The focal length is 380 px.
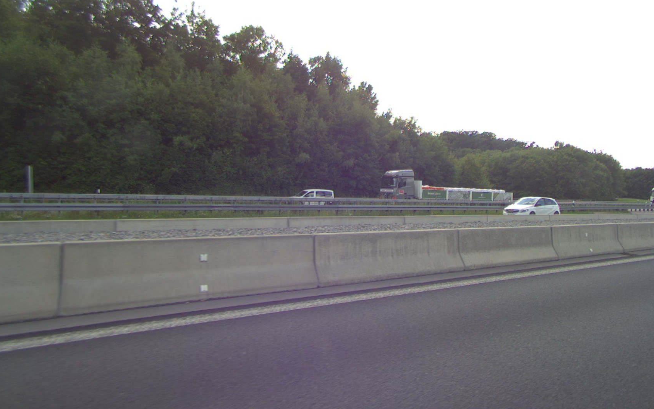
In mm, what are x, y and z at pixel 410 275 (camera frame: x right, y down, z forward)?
(1609, 1293, 7242)

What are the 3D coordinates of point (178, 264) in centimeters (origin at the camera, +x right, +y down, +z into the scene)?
(-211, 82, 553)

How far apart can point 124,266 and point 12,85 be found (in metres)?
33.4

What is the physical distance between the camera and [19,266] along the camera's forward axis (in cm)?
467

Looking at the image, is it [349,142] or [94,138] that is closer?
[94,138]

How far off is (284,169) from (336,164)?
7.19 metres

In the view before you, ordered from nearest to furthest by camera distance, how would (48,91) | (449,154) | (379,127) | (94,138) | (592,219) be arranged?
(592,219) < (48,91) < (94,138) < (379,127) < (449,154)

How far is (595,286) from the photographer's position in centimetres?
635

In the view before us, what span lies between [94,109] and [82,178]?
18.9ft

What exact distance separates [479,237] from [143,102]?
116ft

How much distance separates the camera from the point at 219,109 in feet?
124

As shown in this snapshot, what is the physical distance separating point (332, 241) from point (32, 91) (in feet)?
114

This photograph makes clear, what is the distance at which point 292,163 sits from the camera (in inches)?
1690

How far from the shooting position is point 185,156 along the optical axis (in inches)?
1457

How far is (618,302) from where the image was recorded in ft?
18.1

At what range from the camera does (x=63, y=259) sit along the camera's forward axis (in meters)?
4.88

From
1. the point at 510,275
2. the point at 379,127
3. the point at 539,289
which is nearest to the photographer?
the point at 539,289

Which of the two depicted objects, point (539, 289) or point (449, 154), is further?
point (449, 154)

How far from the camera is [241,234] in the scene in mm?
7174

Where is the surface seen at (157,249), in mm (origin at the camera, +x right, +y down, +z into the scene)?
(-2346, 605, 5390)

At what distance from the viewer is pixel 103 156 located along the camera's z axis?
34.2 metres

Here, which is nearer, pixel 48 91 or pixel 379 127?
pixel 48 91

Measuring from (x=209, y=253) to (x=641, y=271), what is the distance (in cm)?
854
